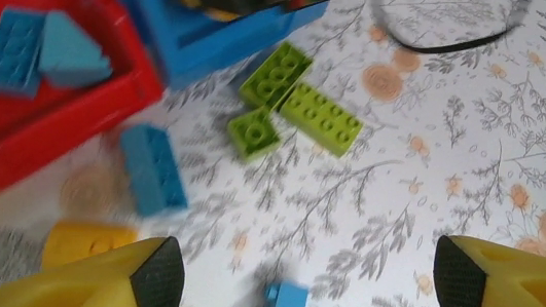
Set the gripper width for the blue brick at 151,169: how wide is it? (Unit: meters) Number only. 0.034
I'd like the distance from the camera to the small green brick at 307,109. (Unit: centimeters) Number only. 32.6
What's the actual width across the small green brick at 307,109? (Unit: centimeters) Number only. 3.4
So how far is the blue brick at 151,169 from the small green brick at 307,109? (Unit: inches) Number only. 5.0
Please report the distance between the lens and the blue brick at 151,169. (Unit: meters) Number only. 0.264
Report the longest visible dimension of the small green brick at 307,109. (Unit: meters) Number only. 0.063
